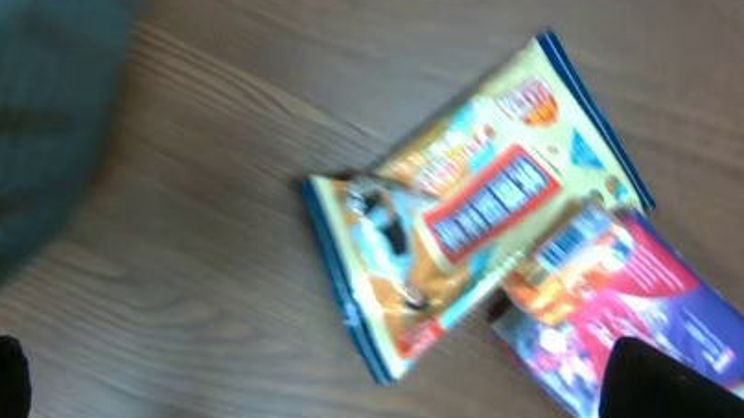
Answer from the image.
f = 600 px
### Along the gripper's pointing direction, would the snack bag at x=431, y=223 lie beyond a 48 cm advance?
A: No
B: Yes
A

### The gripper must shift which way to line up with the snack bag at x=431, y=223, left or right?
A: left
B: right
B

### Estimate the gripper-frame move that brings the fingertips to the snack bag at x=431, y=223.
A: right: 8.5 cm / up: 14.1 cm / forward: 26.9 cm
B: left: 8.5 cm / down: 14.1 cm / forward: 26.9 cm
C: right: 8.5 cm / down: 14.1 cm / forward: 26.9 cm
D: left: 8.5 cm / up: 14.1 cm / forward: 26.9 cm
C

